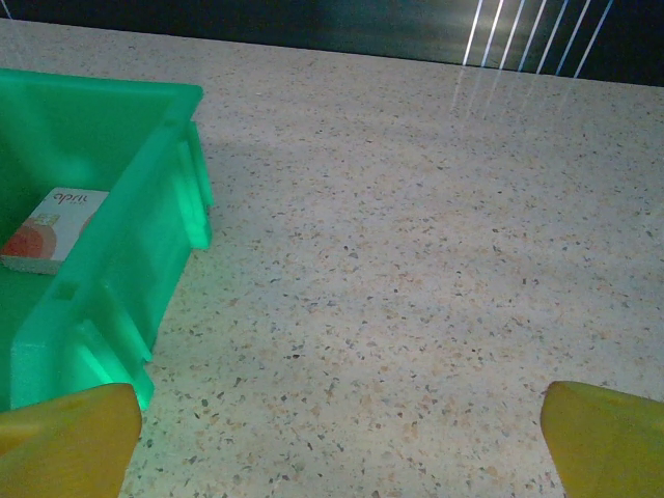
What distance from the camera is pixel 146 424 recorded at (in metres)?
0.16

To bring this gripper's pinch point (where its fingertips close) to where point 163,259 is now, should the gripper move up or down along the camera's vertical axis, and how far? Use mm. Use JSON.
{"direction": "up", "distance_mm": 32}

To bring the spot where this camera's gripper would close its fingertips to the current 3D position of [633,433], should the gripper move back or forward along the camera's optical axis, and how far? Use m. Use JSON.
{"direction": "back", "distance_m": 0.027}

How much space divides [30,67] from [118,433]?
1.365ft

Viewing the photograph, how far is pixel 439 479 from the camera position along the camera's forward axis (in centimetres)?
15.2

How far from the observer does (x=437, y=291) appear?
0.699 ft

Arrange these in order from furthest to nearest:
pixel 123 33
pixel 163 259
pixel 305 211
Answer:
pixel 123 33
pixel 305 211
pixel 163 259

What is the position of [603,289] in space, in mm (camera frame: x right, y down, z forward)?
(147, 20, 219)

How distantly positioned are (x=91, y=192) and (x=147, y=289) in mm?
100

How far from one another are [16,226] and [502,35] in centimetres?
42.4

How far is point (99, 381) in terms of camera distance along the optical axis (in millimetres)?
127

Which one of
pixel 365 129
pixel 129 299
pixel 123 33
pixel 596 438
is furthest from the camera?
pixel 123 33

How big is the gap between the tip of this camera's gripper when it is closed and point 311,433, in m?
0.08

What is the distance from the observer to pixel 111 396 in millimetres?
84

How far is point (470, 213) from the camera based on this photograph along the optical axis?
256 millimetres

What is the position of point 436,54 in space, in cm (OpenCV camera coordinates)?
(10.4, -20.2, 41.0)

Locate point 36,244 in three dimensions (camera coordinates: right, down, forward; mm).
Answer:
(-151, -5, 204)

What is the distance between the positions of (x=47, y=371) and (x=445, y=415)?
0.466ft

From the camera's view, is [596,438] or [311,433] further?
[311,433]

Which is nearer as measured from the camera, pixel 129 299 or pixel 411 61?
pixel 129 299

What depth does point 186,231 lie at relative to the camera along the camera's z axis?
0.678ft

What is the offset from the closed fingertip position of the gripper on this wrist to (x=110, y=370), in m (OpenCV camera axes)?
(-0.073, 0.003, 0.036)

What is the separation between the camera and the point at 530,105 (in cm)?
35.8

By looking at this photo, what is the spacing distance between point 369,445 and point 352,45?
387mm

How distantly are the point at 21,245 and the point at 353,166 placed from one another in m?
0.20

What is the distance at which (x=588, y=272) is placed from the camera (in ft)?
0.74
